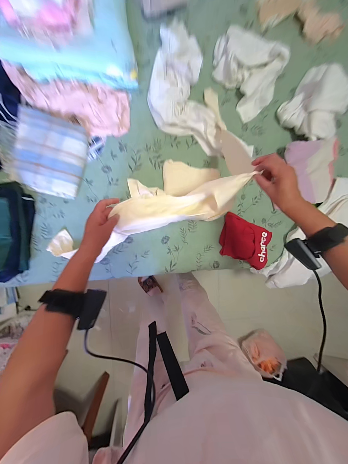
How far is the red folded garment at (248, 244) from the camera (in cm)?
76.7
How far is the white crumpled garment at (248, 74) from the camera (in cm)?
68.4
